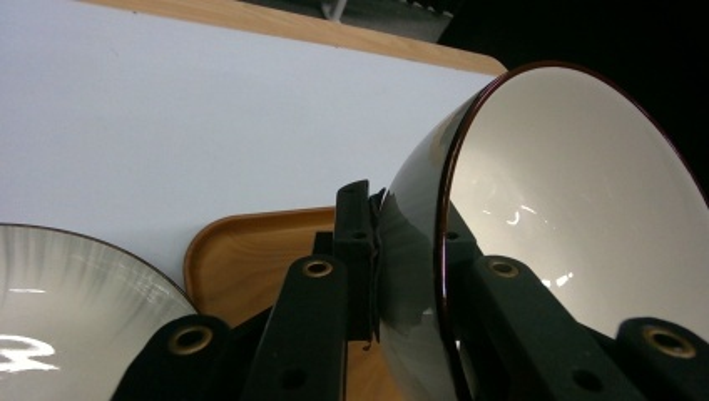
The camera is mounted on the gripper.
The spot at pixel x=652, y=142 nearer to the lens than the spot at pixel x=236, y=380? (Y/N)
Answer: N
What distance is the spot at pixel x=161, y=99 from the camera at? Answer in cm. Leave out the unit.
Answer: 26.5
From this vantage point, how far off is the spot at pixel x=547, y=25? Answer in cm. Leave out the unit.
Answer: 136.2
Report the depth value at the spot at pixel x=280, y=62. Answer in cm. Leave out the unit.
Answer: 35.5
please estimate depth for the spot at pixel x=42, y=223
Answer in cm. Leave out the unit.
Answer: 18.4
